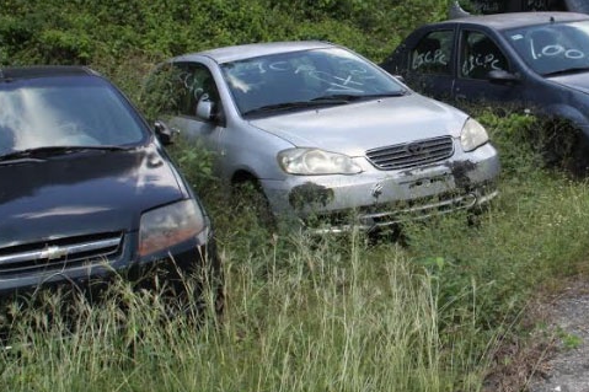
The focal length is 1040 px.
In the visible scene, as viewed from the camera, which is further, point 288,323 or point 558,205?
point 558,205

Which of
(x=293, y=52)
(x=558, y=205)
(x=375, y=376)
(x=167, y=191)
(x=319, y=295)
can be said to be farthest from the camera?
(x=293, y=52)

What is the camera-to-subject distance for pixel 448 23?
1043 cm

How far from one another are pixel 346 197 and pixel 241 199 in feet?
2.95

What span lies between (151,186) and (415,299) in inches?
66.7

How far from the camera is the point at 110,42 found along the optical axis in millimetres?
13789

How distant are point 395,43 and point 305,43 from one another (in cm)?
618

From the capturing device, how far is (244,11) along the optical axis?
1514 centimetres

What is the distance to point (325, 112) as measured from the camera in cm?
805

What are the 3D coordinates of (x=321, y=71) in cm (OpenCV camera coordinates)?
(23, -106, 885)

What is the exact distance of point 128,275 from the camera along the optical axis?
5.38 m

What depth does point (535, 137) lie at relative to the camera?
8832mm

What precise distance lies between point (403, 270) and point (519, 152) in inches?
153

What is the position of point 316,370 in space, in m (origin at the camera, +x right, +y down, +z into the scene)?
(0.09, 0.68, 4.12)

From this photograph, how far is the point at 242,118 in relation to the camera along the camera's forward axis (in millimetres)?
8137

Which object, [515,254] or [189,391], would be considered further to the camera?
[515,254]

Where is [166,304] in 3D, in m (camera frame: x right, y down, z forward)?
(-0.63, 0.54, 5.37)

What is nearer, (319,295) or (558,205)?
(319,295)

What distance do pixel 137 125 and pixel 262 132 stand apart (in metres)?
1.08

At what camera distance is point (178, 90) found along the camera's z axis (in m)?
9.36

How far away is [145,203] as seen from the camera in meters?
5.73

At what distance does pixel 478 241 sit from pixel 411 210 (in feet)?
2.83

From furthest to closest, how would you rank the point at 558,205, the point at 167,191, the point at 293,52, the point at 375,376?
the point at 293,52, the point at 558,205, the point at 167,191, the point at 375,376
